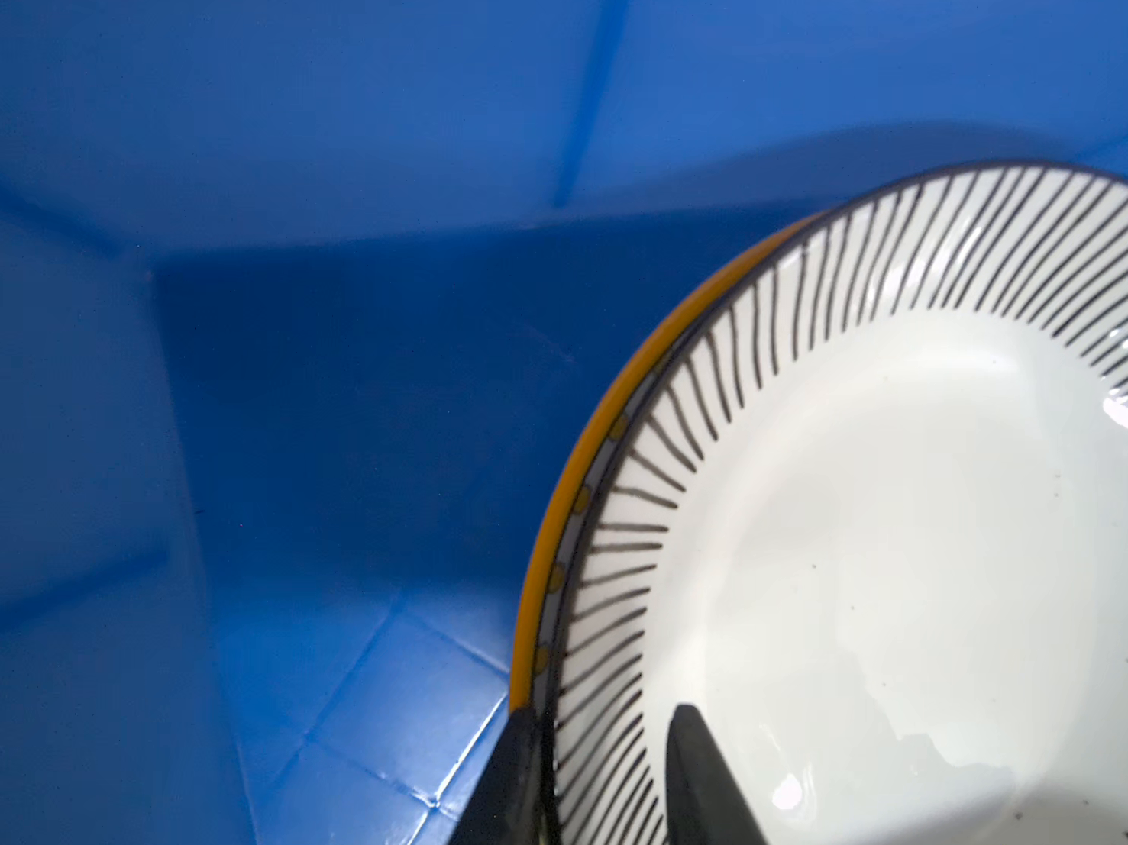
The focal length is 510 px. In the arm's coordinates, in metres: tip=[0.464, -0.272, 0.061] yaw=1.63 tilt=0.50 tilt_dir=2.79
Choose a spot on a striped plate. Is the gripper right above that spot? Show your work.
Striped plate: at (908, 545)
Going straight down, the gripper lands at: (598, 744)
Offset right in the image ≈ 0.083 m
Offset up in the image ≈ 0.027 m
Image right, in the arm's axes = (cos(yaw), sin(yaw)) = (cos(1.63), sin(1.63)) = (-0.059, 0.998)
Image up, in the arm's axes = (-sin(yaw), cos(yaw)) = (-0.998, -0.059)
Move = offset right × image right + offset up × image up = 0.083 × (-0.059, 0.998) + 0.027 × (-0.998, -0.059) = (-0.032, 0.081) m
Target = tip + move = (0.464, -0.272) + (-0.032, 0.081) = (0.432, -0.191) m
Distance to move = √((-0.032)² + 0.081²) = 0.087 m
Lined up (within 0.02 m)? 0.087 ≥ 0.02, so no
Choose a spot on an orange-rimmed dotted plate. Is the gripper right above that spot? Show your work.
Orange-rimmed dotted plate: at (566, 498)
Going straight down, the gripper lands at: (598, 744)
Offset right in the image ≈ -0.006 m
Offset up in the image ≈ 0.042 m
Image right, in the arm's axes = (cos(yaw), sin(yaw)) = (cos(1.63), sin(1.63)) = (-0.059, 0.998)
Image up, in the arm's axes = (-sin(yaw), cos(yaw)) = (-0.998, -0.059)
Move = offset right × image right + offset up × image up = -0.006 × (-0.059, 0.998) + 0.042 × (-0.998, -0.059) = (-0.042, -0.008) m
Target = tip + move = (0.464, -0.272) + (-0.042, -0.008) = (0.422, -0.280) m
Distance to move = √((-0.042)² + (-0.008)²) = 0.043 m
Lined up (within 0.02 m)? 0.043 ≥ 0.02, so no
